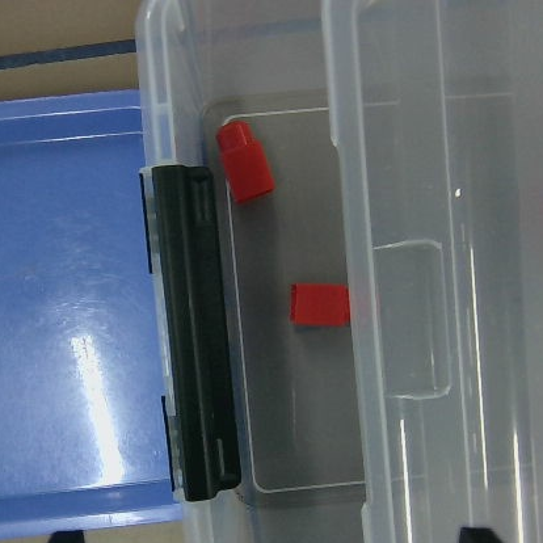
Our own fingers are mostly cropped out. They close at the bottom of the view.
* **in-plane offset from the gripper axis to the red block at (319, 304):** right 5.6 cm; up 3.6 cm
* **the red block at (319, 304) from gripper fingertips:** 30.7 cm
